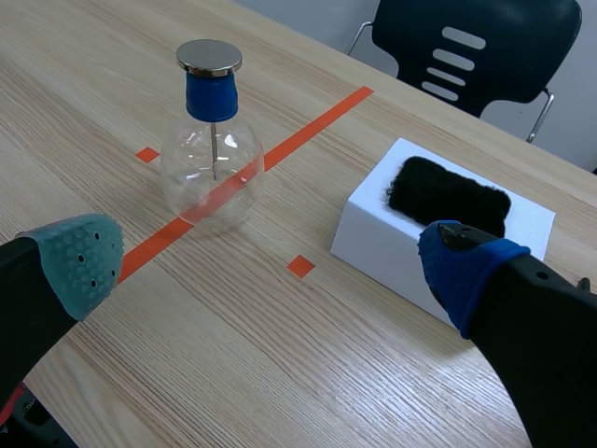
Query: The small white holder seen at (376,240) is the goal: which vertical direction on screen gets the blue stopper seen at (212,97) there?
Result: down
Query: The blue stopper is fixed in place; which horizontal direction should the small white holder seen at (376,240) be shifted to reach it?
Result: left
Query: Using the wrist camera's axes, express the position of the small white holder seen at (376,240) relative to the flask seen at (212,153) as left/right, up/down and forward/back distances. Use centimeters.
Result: right: 13.3 centimeters, down: 7.0 centimeters, forward: 1.1 centimeters
